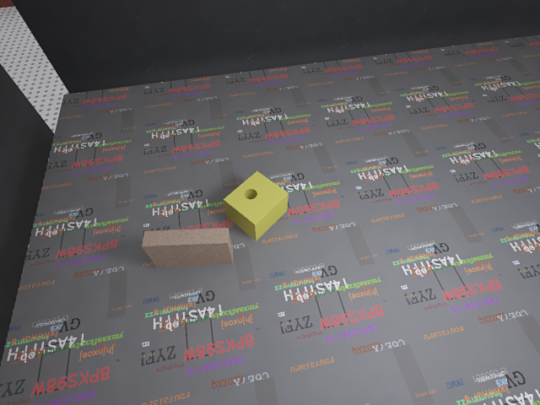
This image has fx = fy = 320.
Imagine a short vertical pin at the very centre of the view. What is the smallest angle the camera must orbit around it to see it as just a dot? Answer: ~34 deg
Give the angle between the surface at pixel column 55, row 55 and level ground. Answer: ~90 deg
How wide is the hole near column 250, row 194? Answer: ~0.02 m
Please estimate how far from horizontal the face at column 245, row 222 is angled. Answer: ~89 deg
